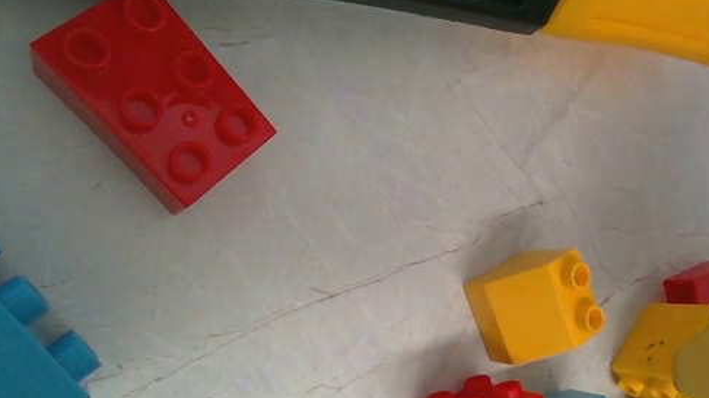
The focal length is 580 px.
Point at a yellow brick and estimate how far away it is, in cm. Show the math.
Location: (536, 309)
Endpoints: (478, 324), (590, 286)
Apparent span = √((590 − 478)² + (324 − 286)²) = 118 px
Actual span ≈ 4.1 cm
Depth = focal length × actual span / apparent span = 580 × 4.1 / 118 = 20.2 cm
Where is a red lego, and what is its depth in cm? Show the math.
Location: (124, 61)
Endpoints: (98, 135), (203, 45)
Apparent span = √((203 − 98)² + (135 − 45)²) = 138 px
Actual span ≈ 3.4 cm
Depth = focal length × actual span / apparent span = 580 × 3.4 / 138 = 14.3 cm
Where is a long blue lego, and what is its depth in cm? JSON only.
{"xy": [24, 382], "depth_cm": 11.0}
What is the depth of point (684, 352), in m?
0.20
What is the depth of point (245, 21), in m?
0.17
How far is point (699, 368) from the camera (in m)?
0.19
